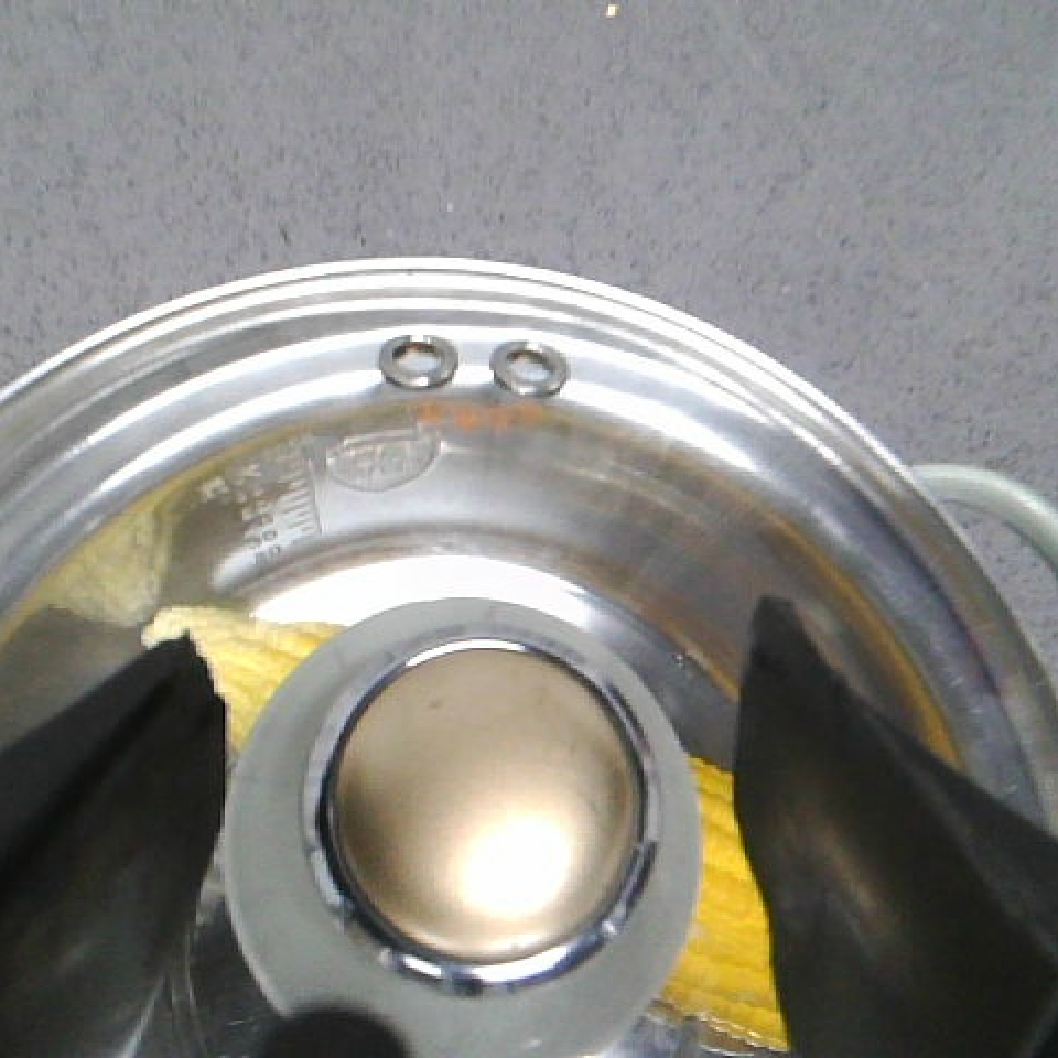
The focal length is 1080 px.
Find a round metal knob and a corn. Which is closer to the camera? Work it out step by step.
Round metal knob: at (486, 787), depth ≈ 13.6 cm
Corn: at (719, 986), depth ≈ 22.8 cm
Compare the depths: 13.6 < 22.8
Answer: round metal knob
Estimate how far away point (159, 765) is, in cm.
9.7
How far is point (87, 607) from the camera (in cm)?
23.7
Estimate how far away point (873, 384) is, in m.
0.412
